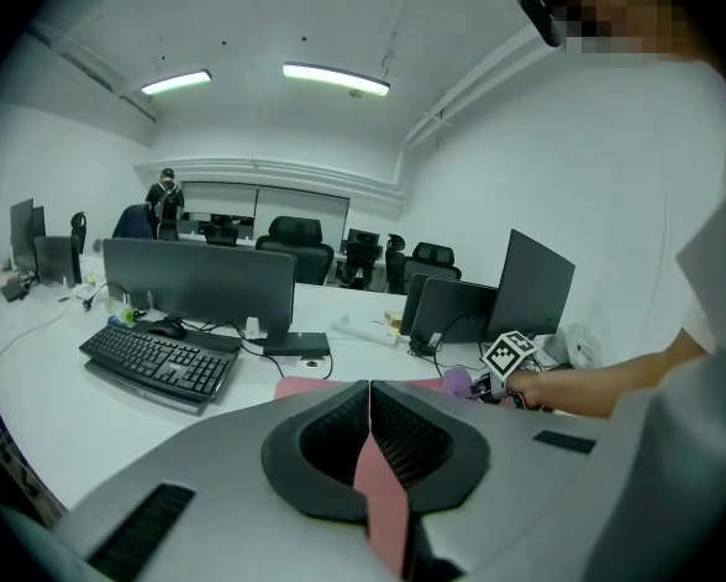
Q1. Checking: how far is point (x=250, y=227) from my camera right now, in cm?
A1. 314.9

Q2. distance from camera to point (x=425, y=295), in cm?
A2. 57.3

Q3. In this image, is point (x=367, y=172) over 100 centimeters away from the camera?
A3. yes

